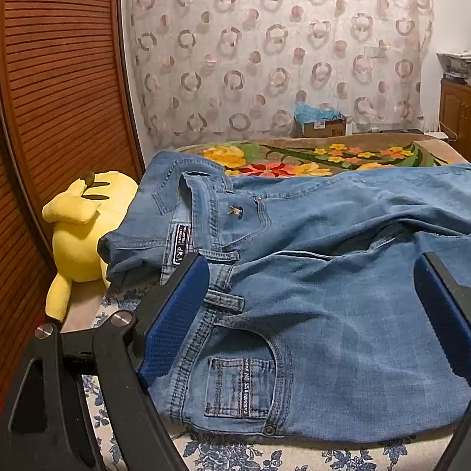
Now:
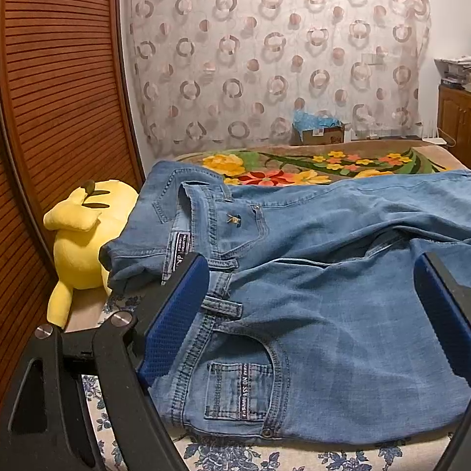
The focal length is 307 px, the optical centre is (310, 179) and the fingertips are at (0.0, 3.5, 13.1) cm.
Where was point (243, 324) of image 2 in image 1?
[244, 318]
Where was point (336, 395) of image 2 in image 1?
[340, 391]
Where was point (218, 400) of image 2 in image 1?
[219, 396]
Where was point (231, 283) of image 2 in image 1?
[232, 276]
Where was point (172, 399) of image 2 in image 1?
[171, 395]
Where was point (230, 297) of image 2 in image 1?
[231, 290]
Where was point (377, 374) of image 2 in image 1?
[382, 370]
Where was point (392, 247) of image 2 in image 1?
[397, 240]
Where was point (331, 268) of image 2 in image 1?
[335, 261]
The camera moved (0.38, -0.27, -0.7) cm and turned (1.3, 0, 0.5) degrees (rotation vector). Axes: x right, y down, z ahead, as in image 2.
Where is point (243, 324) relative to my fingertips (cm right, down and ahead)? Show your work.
Match in image 1: (244, 318)
Lens distortion: too large to triangulate
Depth by eye ≈ 23.7 cm
Right of the camera ≈ -5.7 cm
Down from the camera ≈ 12.4 cm
From the fingertips = (right, down, depth) − fingertips = (-5.7, 12.4, 23.7) − (0.0, 3.5, 13.1) = (-5.7, 8.9, 10.6) cm
If I closed now, would that point be between the fingertips? no
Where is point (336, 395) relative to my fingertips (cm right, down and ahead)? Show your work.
Match in image 1: (340, 391)
Lens distortion: too large to triangulate
Depth by eye ≈ 19.3 cm
Right of the camera ≈ 2.0 cm
Down from the camera ≈ 16.7 cm
From the fingertips = (right, down, depth) − fingertips = (2.0, 16.7, 19.3) − (0.0, 3.5, 13.1) = (2.0, 13.2, 6.2) cm
If I closed now, would that point be between the fingertips? no
